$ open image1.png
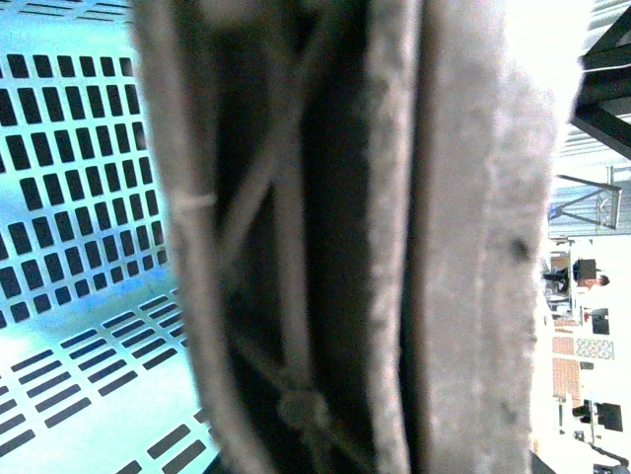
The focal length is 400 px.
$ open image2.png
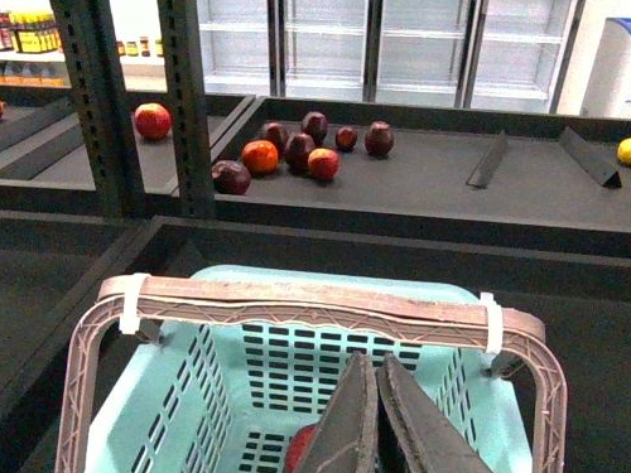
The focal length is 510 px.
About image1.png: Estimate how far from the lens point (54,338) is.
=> About 10.4 inches from the camera.
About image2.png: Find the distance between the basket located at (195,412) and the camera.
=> 18.3 inches.
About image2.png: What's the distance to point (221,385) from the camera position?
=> The depth is 21.2 inches.
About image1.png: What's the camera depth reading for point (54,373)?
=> Approximately 9.5 inches.
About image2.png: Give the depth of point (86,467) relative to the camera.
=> Close to 11.9 inches.
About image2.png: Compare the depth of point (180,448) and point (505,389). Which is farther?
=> Point (180,448) sits farther back.
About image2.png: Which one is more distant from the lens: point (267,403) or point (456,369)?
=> Point (267,403) is farther.
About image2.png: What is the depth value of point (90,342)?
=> 11.7 inches or so.
